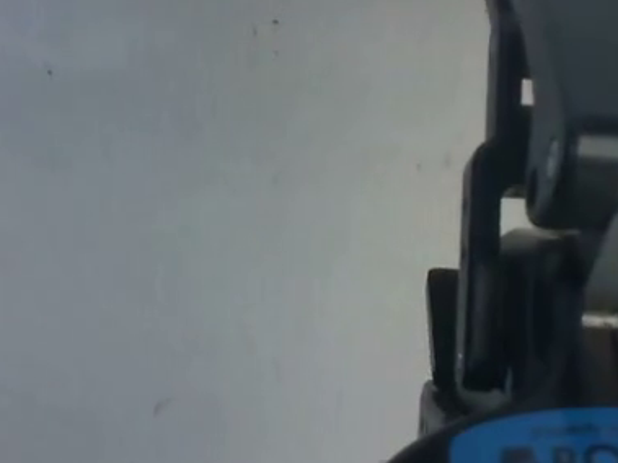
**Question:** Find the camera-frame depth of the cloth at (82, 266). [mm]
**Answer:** 612mm

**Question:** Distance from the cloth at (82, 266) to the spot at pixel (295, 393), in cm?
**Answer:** 15.6cm

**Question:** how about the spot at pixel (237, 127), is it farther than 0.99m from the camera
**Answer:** no

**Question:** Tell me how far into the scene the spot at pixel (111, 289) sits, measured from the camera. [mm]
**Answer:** 617mm

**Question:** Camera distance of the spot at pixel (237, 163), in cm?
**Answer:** 58.4cm

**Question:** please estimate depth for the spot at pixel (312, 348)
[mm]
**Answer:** 628mm

